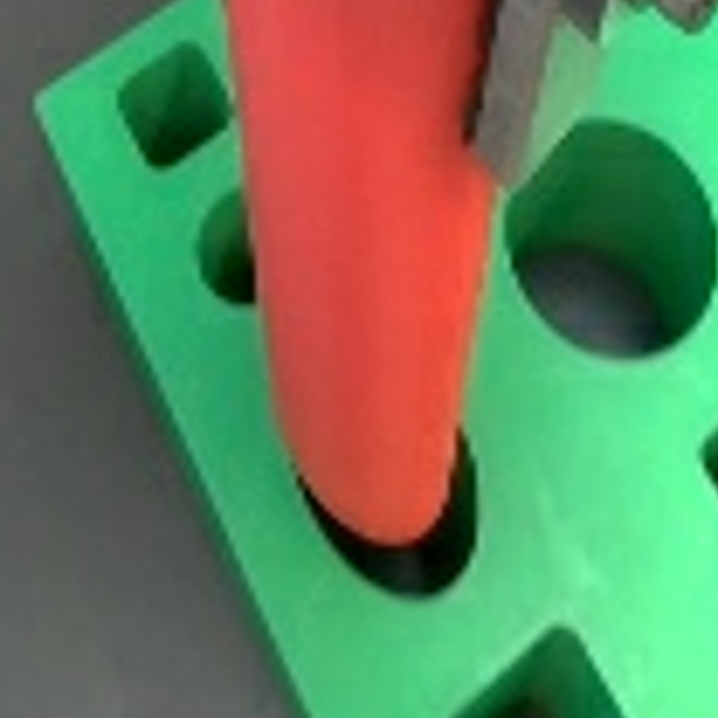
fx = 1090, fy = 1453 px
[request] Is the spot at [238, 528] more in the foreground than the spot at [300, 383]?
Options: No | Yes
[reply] No
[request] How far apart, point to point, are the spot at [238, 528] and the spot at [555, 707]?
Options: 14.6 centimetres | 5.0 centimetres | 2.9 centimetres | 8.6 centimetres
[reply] 8.6 centimetres
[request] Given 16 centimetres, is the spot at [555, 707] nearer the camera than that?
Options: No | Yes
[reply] No
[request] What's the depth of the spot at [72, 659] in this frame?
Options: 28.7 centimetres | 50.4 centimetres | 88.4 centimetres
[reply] 28.7 centimetres
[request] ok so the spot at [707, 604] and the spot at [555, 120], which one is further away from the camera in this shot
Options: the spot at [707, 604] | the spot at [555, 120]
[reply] the spot at [707, 604]
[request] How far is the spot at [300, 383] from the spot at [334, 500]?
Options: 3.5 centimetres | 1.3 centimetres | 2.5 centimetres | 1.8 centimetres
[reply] 3.5 centimetres
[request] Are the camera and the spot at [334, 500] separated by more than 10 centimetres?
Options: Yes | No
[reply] Yes
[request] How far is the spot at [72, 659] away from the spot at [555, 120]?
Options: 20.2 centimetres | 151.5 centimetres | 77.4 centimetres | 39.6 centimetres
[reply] 20.2 centimetres
